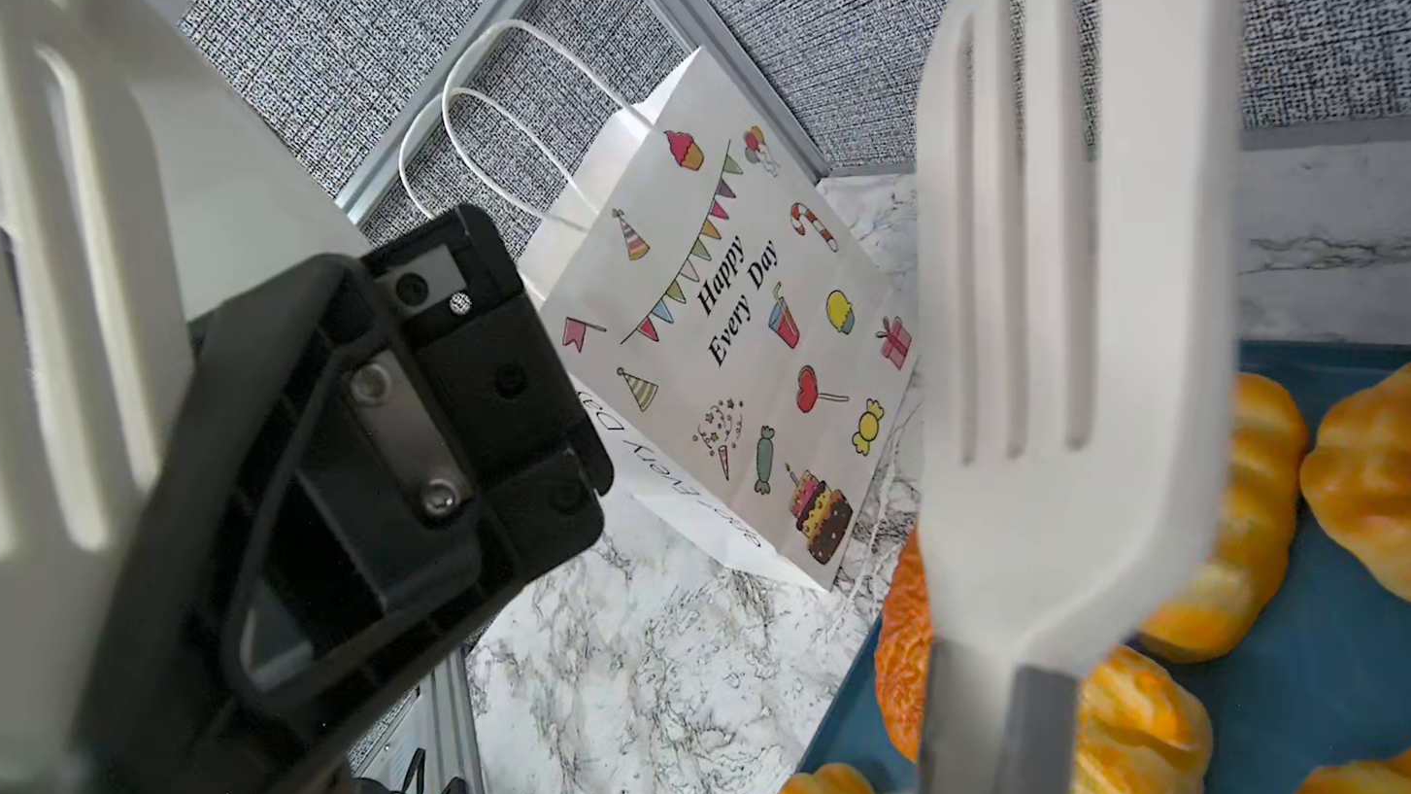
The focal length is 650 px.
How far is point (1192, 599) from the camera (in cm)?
26.3
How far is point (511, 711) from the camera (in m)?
0.654
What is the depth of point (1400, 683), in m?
0.231
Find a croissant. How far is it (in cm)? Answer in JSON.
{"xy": [1195, 629], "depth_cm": 26.2}
